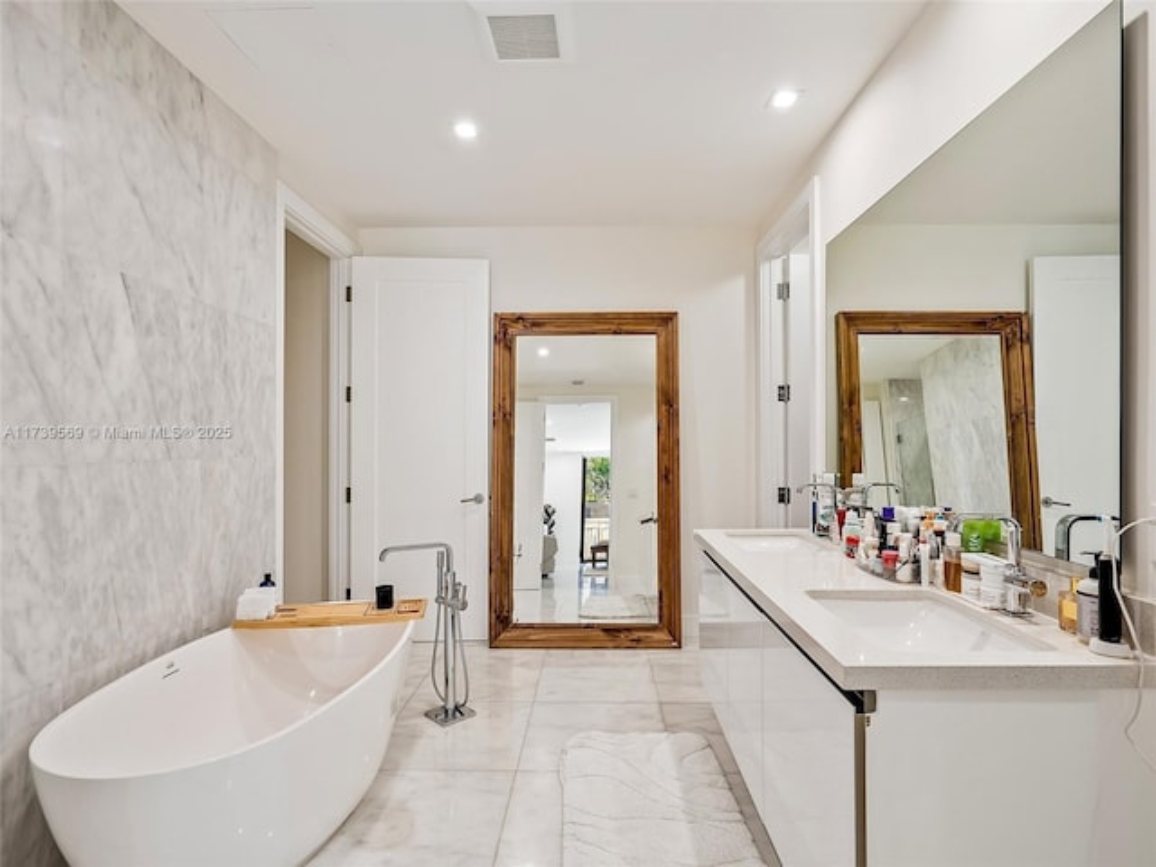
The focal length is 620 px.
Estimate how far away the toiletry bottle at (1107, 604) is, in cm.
110.8
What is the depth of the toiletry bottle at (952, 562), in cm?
166.1
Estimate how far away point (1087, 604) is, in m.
1.165
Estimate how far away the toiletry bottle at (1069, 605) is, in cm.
125.7
